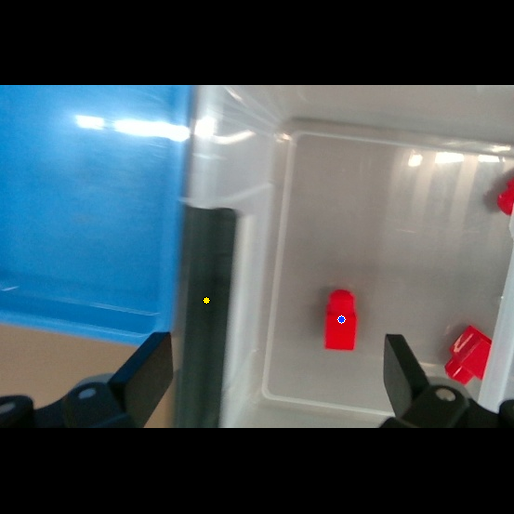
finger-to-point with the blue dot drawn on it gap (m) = 0.21
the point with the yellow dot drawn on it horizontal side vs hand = left
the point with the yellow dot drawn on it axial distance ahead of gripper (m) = 0.06
